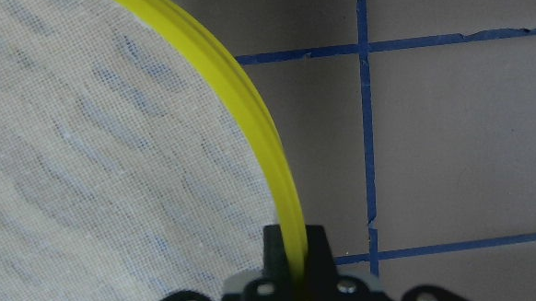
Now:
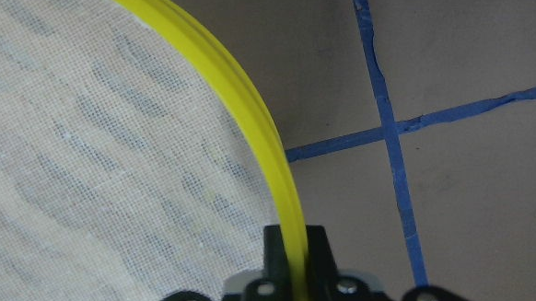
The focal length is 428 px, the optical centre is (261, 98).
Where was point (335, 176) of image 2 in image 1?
hidden
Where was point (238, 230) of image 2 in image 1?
moved
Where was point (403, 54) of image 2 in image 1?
hidden
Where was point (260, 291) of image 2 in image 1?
on the gripper
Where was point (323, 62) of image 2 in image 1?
hidden
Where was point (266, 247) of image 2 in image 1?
on the gripper
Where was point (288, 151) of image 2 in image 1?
hidden
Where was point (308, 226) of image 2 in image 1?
on the gripper
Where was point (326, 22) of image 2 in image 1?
out of view
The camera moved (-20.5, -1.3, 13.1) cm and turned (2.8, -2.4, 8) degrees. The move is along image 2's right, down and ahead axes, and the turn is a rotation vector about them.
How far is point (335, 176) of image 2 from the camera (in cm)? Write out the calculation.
Match in image 1: hidden, so can't triangulate
Depth by eye ≈ 31.7 cm
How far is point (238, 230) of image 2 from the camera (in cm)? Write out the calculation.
Match in image 1: it moved, so can't triangulate
Depth by eye ≈ 16.6 cm
